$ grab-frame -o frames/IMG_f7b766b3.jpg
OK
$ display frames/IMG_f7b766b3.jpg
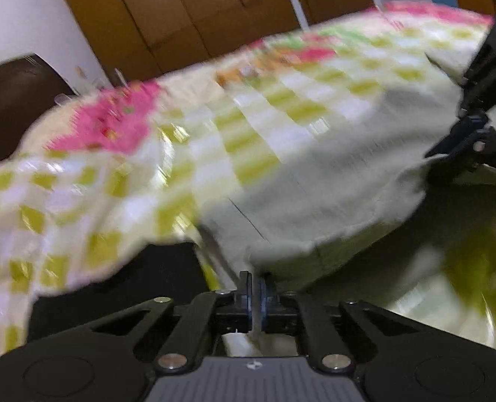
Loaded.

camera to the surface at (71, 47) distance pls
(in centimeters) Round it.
156 cm
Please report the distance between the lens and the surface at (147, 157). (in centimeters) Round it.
43 cm
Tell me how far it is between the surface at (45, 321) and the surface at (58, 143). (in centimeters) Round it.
56 cm
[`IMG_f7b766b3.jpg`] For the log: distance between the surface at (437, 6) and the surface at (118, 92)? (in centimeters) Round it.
159 cm
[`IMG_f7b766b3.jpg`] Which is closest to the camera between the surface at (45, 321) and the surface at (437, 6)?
the surface at (45, 321)
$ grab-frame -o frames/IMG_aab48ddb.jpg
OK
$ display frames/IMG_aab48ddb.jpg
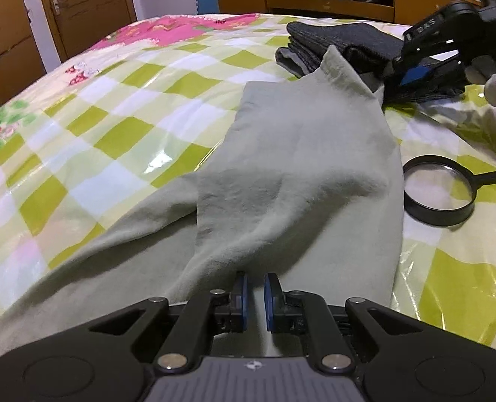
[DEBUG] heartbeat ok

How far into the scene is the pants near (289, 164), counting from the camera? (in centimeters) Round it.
18 cm
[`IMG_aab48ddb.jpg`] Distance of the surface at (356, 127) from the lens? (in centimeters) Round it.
21 cm
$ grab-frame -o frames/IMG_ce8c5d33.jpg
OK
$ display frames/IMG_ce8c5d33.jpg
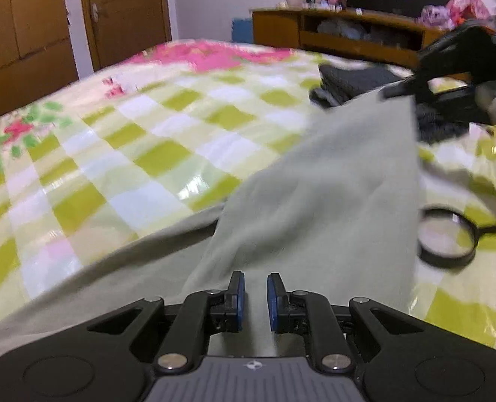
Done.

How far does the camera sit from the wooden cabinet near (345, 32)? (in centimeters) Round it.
110 cm
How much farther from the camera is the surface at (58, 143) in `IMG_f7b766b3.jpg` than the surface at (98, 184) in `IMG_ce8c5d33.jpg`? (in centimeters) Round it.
32 cm
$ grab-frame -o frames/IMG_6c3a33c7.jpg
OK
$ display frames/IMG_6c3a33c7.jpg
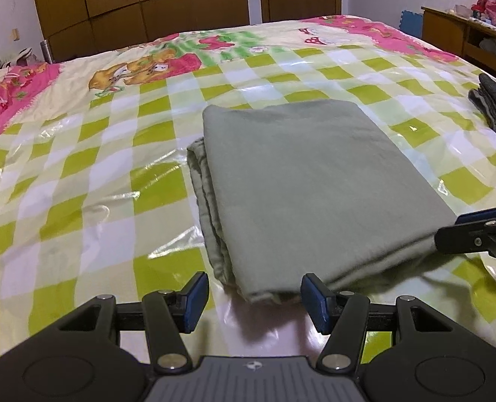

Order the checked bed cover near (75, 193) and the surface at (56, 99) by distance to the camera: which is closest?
the checked bed cover near (75, 193)
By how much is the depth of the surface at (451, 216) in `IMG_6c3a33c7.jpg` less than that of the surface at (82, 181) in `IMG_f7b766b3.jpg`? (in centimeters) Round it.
30 cm
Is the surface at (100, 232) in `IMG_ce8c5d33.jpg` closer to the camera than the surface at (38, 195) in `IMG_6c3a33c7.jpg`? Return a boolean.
true
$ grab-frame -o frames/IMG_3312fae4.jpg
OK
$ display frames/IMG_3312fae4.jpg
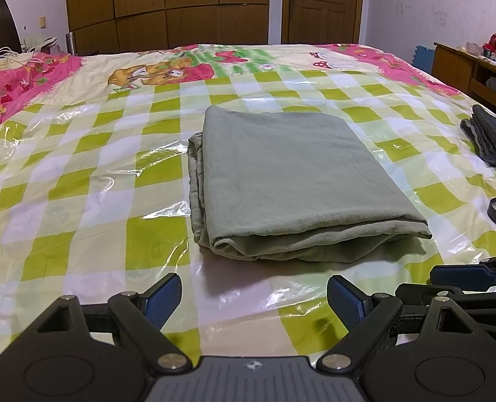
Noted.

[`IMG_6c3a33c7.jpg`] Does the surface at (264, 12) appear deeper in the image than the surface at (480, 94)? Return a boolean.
true
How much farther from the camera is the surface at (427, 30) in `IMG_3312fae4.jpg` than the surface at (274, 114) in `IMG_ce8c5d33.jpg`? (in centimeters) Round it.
134 cm
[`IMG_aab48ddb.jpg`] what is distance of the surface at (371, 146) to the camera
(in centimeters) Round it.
19 cm
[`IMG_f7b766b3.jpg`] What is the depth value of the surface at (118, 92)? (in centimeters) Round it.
110 cm
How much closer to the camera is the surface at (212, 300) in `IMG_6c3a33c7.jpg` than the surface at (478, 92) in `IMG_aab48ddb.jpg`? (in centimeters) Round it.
12 cm
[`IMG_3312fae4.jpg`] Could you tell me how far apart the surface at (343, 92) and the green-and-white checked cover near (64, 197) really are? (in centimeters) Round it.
54 cm
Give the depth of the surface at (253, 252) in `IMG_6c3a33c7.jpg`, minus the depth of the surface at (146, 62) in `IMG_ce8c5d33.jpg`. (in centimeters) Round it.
-68 cm
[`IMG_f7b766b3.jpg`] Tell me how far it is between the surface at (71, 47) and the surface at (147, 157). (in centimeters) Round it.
196 cm
